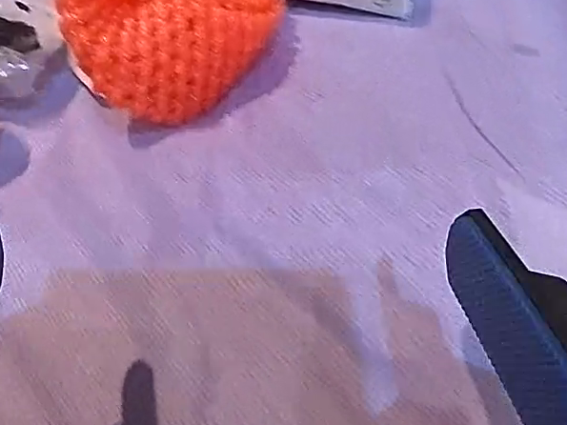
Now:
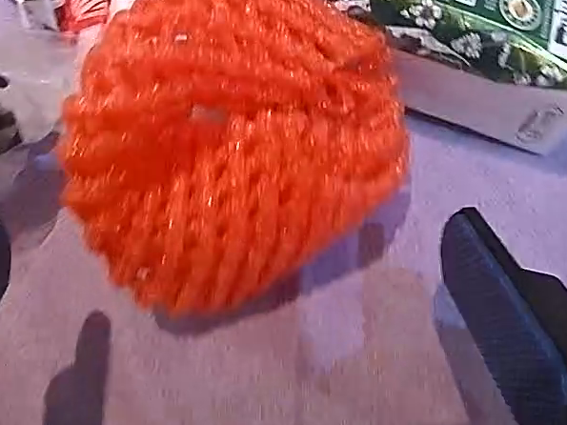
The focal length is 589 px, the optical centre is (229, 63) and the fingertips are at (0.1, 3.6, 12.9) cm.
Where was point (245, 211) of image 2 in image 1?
[169, 34]
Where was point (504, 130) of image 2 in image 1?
out of view
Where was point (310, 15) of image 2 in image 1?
out of view
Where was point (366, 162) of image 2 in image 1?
[243, 4]
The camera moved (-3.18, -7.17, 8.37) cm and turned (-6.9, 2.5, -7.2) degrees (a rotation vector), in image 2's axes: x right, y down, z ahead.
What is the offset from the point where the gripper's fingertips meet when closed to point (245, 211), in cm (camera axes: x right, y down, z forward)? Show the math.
In image 1: (169, 34)
Lens distortion: small
With the camera's turn undone = (169, 34) rotated by (6.9, -2.5, 7.2) degrees = (151, -47)
Shift in y = -47 − 211 = -258 px
Pixels from centre = -47 − 63 = -110 px
Depth = (focal length × move down − pixels from centre × move ahead) ÷ shift = (589 × (-7.17) − (-110) × 8.37) ÷ (-258) = (-4223.13 − (-920.7)) ÷ (-258) = -3302.43 ÷ (-258) = 12.8 cm
Right of the camera = (x − centre x) × depth ÷ focal length = (245 − 229) × 12.8 ÷ 589 = 0.3 cm
Down from the camera = (y − centre y) × depth ÷ focal length = (211 − 63) × 12.8 ÷ 589 = 3.2 cm
From the fingertips = (right, down, depth) − fingertips = (0.3, 3.2, 12.8) − (0.1, 3.6, 12.9) = (0.2, -0.4, -0.1) cm
Between the fingers? yes
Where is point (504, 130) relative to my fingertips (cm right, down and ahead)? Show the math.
In image 1: out of view, so can't triangulate
Depth by eye ≈ 16.1 cm
Right of the camera ≈ 8.2 cm
Down from the camera ≈ 2.0 cm
From the fingertips = (right, down, depth) − fingertips = (8.2, 2.0, 16.1) − (0.1, 3.6, 12.9) = (8.1, -1.6, 3.2) cm
Between the fingers? no
